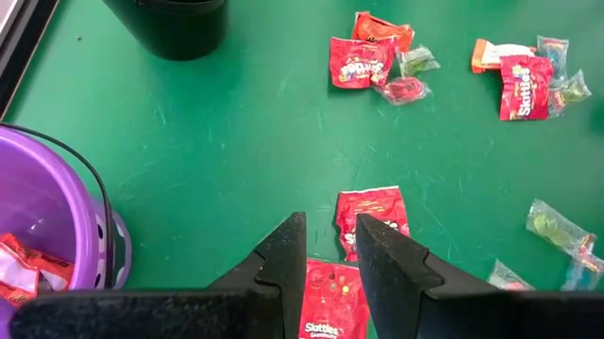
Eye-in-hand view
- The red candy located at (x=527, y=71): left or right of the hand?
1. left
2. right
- 2
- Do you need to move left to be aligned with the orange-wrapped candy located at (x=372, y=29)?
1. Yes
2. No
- 2
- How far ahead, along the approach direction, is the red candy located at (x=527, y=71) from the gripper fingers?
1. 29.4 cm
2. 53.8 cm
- 1
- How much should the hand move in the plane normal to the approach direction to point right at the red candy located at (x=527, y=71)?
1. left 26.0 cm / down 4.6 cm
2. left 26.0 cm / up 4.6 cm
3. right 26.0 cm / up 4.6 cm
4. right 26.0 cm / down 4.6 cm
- 3
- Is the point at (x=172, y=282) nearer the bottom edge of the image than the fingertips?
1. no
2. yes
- 2
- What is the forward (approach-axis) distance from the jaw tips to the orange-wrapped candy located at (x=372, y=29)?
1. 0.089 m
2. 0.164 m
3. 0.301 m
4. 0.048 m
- 3
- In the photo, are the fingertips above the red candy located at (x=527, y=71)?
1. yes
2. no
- 2
